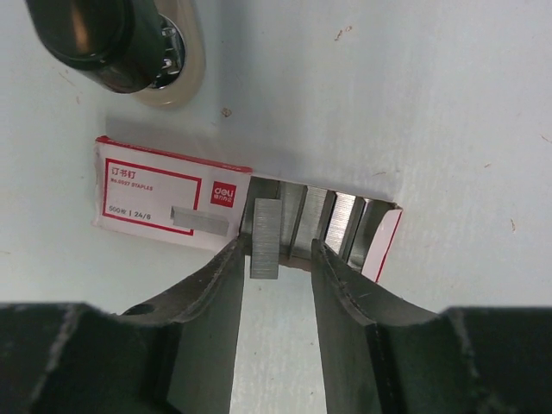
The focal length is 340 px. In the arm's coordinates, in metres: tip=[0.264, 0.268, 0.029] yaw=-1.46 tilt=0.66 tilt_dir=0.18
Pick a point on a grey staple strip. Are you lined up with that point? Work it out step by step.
Grey staple strip: pixel (267, 217)
Spot straight below the gripper: (277, 245)
Error right in the image ≈ -0.005 m
Error up in the image ≈ 0.013 m
Image right, in the arm's axes = (cos(yaw), sin(yaw)) = (cos(-1.46), sin(-1.46)) = (0.111, -0.994)
Image up, in the arm's axes = (-sin(yaw), cos(yaw)) = (0.994, 0.111)
Move = error right × image right + error up × image up = -0.005 × (0.111, -0.994) + 0.013 × (0.994, 0.111) = (0.012, 0.006) m
New position = tip + move = (0.264, 0.268) + (0.012, 0.006) = (0.276, 0.274) m
Distance to move = √(0.012² + 0.006²) = 0.013 m
Lined up (within 0.02 m)? 0.013 < 0.02, so yes
